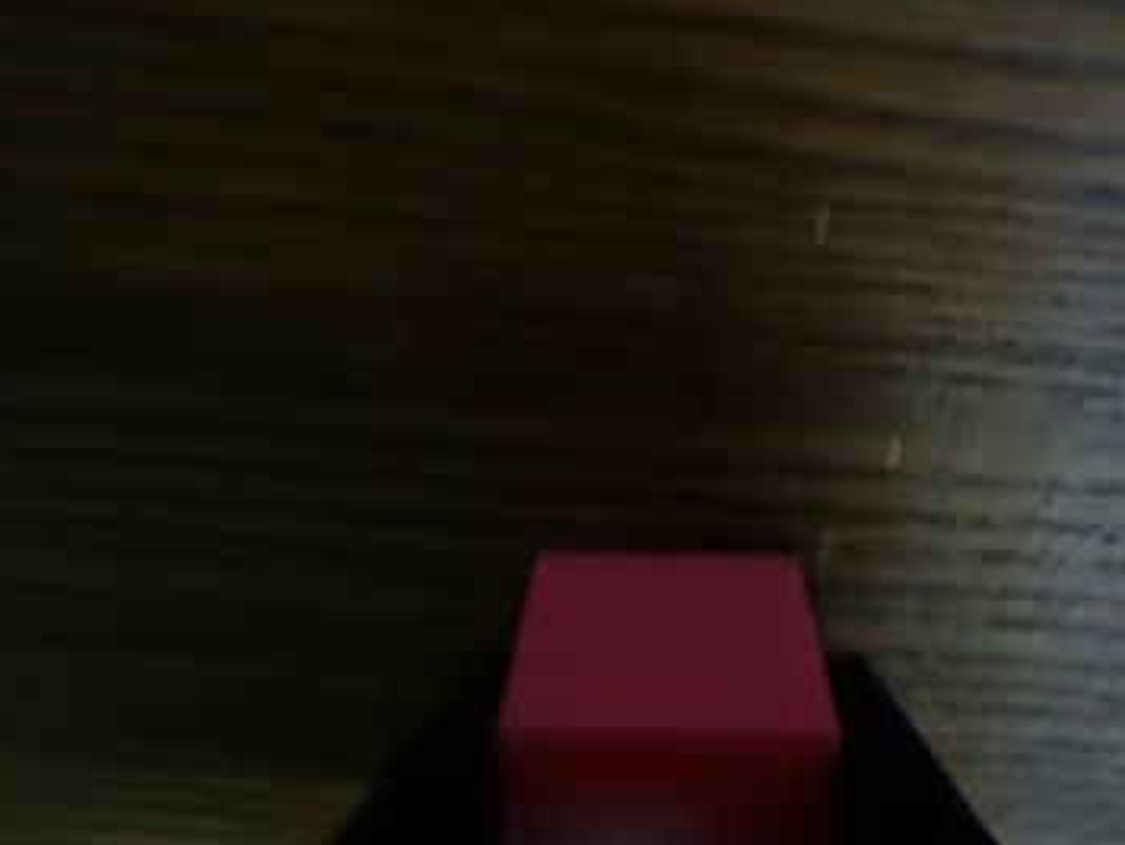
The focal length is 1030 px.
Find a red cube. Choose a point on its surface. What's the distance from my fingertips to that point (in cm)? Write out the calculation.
Where the fingertips would meet: at (656, 717), depth ≈ 9.6 cm
Red cube: at (665, 713), depth ≈ 8.0 cm
Ahead = object depth - fingertip depth = 8.0 - 9.6 = -1.6 cm
Right of the fingertips ≈ 0.1 cm
Down from the fingertips ≈ -0.6 cm
Total distance = √(ahead² + right² + down²) = √((-1.6)² + 0.1² + (-0.6)²) = 1.7 cm
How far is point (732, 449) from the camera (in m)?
0.099
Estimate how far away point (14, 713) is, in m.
0.108
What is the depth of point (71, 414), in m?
0.100
